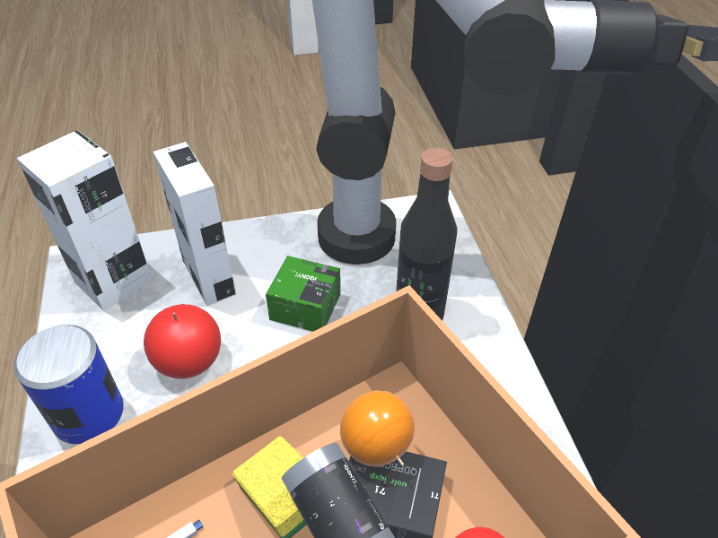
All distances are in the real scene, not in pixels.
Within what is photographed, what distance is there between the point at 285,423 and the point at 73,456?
0.714 ft

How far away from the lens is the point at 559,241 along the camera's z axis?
42.63 inches

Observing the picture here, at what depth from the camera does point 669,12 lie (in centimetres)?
329.1

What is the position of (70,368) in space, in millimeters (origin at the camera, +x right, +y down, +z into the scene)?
(-265, 92, 600)

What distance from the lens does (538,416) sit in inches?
27.32

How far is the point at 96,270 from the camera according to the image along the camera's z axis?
0.75 metres

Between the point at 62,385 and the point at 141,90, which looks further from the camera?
the point at 141,90

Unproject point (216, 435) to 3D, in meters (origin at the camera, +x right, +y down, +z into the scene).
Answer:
(-0.137, 0.160, 0.627)

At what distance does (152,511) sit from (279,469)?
13.0 centimetres

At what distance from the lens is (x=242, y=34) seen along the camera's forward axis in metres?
3.11

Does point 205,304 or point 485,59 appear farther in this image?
point 205,304

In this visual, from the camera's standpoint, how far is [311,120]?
103.09 inches

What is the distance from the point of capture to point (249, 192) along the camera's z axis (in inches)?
91.02

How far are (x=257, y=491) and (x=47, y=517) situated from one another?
0.18 meters

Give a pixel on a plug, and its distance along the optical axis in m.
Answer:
(188, 530), 0.598 m

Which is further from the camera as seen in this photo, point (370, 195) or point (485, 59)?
point (370, 195)

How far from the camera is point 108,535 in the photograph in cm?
60.2

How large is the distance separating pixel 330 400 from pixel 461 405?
0.14 m

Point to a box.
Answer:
(88,216)
